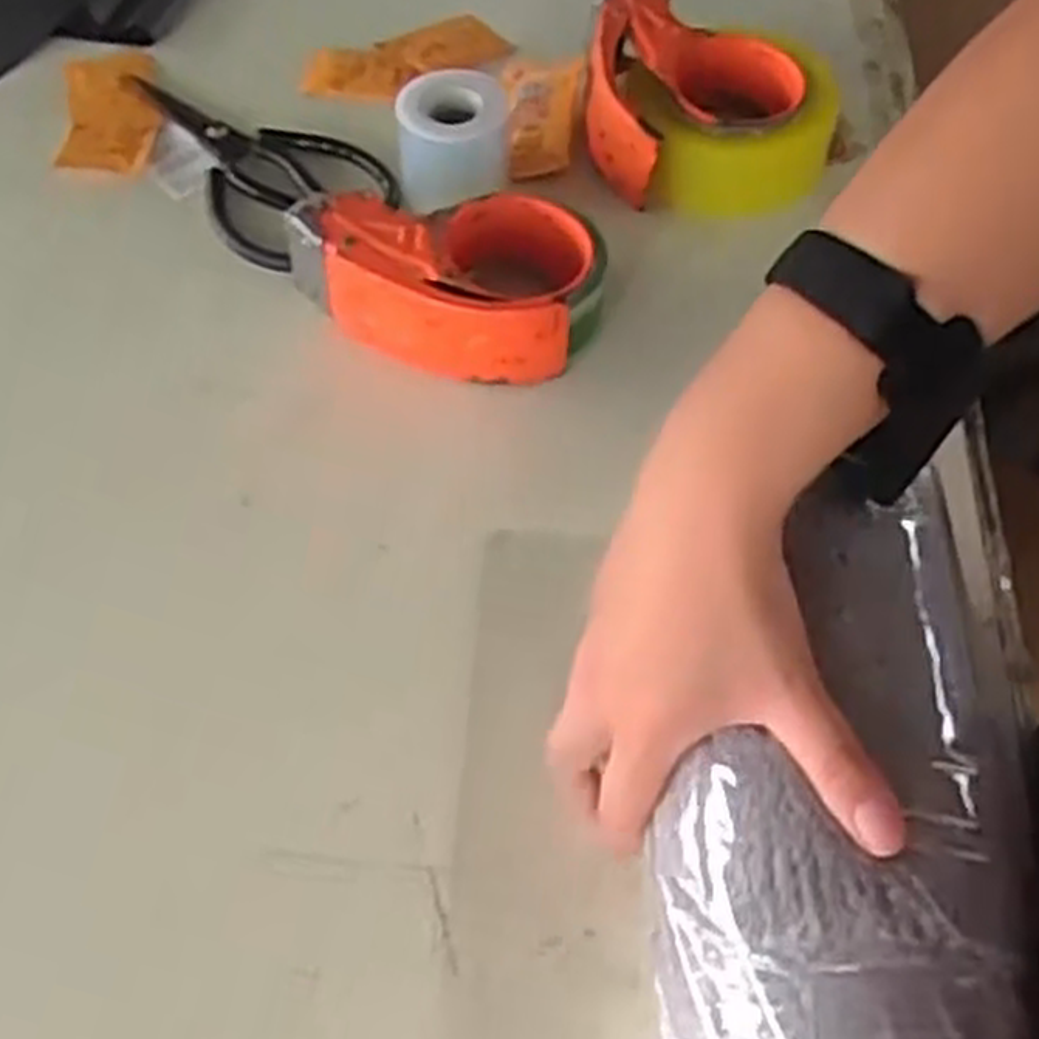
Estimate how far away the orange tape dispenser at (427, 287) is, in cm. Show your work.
Endpoints: (292, 271), (605, 271)
Actual size ≈ 16.4 cm
Apparent size = 605 - 292 = 313 px
Focal length ≈ 1210 px
Depth = focal length · actual size / apparent size = 1210 · 16.4 / 313 = 63.4 cm
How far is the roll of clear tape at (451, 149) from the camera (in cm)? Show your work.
Endpoints: (447, 69), (447, 208)
Actual size ≈ 8.2 cm
Apparent size = 208 - 69 = 139 px
Depth = focal length · actual size / apparent size = 1210 · 8.2 / 139 = 71.4 cm
